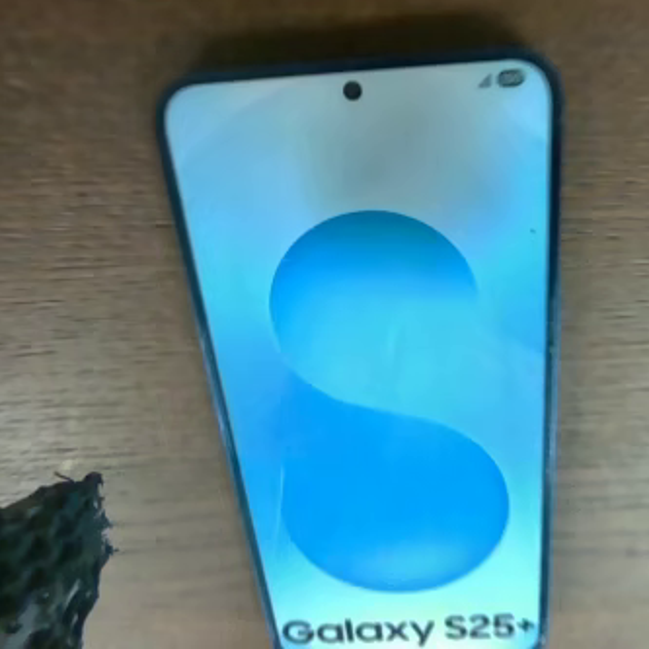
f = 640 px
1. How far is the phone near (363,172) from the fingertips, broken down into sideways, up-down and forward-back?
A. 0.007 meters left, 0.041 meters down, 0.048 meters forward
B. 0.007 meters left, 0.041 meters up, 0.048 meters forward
B
